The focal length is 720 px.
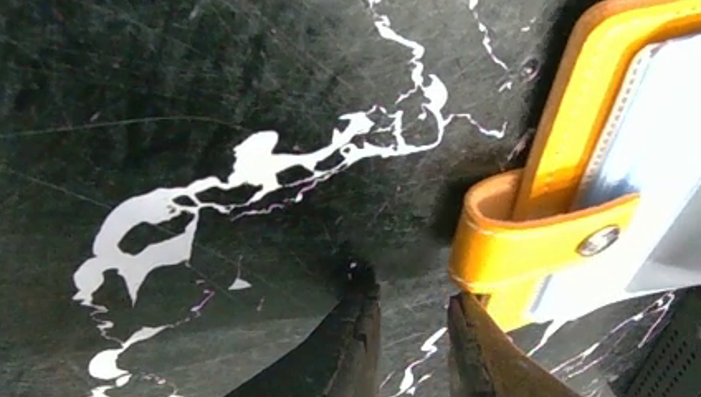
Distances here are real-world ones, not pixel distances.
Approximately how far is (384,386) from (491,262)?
2.67 inches

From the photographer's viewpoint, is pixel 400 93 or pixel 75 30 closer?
pixel 75 30

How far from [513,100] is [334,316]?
0.047 meters

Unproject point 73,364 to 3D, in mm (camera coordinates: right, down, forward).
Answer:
(-48, 29, 128)

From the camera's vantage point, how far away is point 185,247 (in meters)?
0.116

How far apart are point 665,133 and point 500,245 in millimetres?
36

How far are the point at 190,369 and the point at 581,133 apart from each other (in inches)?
3.44

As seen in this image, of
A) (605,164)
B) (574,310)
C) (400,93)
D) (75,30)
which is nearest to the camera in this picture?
(75,30)

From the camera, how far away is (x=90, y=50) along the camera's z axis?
8.4 centimetres

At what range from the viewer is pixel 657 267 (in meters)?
0.166

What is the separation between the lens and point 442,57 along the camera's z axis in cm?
10.4

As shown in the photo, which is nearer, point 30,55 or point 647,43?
point 30,55

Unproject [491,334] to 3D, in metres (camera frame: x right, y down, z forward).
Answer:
(0.022, 0.021, 0.110)

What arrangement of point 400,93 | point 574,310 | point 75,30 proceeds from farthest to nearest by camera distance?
point 574,310 > point 400,93 > point 75,30

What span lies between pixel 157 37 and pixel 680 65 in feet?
0.260

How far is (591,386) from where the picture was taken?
0.268 m

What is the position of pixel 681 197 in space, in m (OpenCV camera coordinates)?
(0.069, 0.000, 0.143)

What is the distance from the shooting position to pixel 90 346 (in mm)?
126

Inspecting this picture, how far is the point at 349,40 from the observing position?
0.315ft

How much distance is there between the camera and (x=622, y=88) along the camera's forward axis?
0.113m

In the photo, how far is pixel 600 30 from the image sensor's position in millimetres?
105

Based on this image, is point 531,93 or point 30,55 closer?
point 30,55

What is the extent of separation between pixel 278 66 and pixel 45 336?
6.1 cm
